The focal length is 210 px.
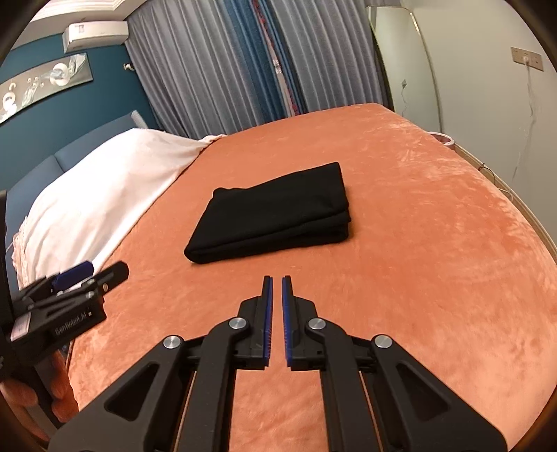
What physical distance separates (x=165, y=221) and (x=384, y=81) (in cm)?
204.2

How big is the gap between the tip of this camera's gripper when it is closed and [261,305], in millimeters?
37

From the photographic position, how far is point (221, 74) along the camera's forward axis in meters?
1.676

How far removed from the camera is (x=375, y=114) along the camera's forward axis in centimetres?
91.5

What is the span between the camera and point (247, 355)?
0.066m

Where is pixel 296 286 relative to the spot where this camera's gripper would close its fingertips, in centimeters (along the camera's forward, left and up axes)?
(16.6, -2.7, -4.7)

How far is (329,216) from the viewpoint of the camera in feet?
1.078

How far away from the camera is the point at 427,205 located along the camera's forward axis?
333 millimetres

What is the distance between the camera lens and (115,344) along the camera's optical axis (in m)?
0.277

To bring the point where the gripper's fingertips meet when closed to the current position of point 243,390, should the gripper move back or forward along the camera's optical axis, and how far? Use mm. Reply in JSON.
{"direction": "forward", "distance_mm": 63}

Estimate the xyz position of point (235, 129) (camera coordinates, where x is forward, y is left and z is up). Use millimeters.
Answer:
(2031, 431, 1016)

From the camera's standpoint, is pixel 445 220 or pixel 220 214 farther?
pixel 220 214

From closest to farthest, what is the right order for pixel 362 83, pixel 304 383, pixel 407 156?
pixel 304 383
pixel 407 156
pixel 362 83

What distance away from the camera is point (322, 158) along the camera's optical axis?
2.051 feet

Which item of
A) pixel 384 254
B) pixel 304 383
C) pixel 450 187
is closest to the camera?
pixel 304 383

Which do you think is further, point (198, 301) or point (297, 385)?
point (198, 301)

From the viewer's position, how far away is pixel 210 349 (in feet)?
0.208

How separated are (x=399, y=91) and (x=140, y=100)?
3.048 meters

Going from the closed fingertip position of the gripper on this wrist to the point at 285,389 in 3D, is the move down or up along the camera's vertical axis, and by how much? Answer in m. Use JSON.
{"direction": "down", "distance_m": 0.139}

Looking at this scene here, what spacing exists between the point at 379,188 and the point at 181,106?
93.49 inches

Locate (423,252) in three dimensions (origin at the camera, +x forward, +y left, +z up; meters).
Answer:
(0.265, -0.219, -0.037)

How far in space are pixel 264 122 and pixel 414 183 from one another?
184.2 cm

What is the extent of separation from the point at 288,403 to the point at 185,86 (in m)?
2.563

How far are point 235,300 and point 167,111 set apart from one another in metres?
2.606

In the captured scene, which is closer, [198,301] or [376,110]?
[198,301]

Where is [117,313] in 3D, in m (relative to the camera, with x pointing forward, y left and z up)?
(0.345, 0.349, -0.187)

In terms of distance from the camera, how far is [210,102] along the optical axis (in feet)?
6.186
